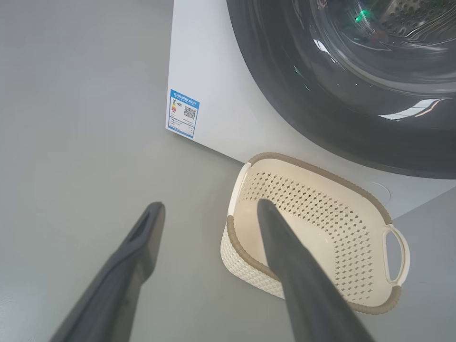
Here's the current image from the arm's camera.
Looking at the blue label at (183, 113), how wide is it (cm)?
6.4 cm.
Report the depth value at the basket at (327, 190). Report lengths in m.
0.439 m.
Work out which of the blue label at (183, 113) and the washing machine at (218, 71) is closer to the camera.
The washing machine.
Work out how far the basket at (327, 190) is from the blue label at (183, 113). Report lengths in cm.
32.4 cm.
